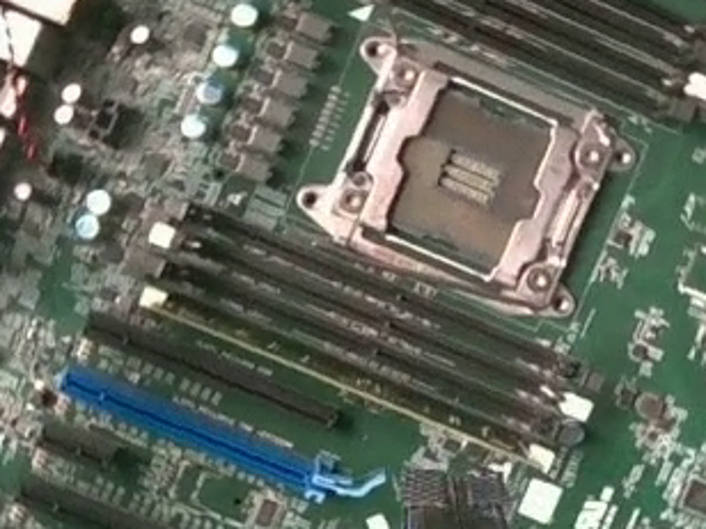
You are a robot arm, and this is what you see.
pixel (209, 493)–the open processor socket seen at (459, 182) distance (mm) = 139
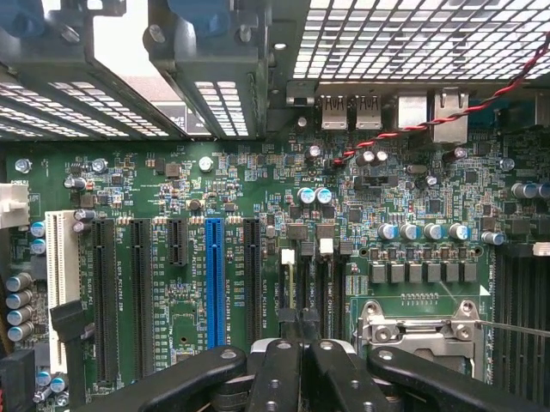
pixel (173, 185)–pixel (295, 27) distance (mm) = 113
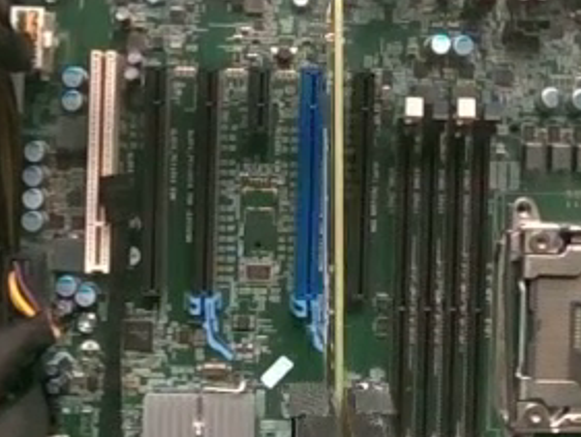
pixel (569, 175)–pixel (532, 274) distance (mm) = 44
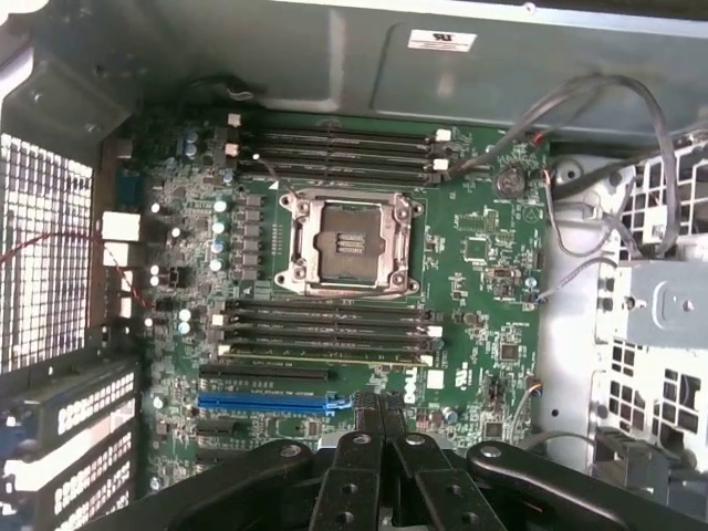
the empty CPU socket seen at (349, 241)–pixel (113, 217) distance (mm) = 155
